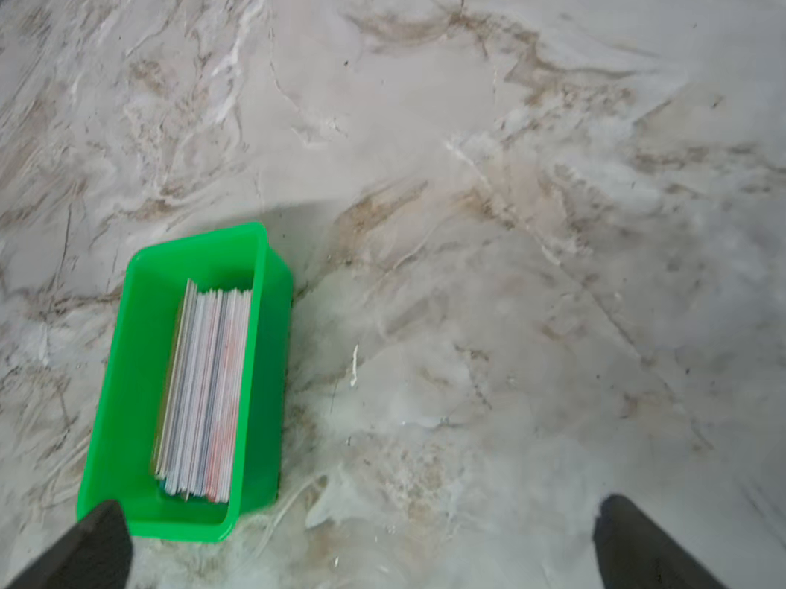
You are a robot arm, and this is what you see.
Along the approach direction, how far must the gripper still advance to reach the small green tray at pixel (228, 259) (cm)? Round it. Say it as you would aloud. seventeen centimetres
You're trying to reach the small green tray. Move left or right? left
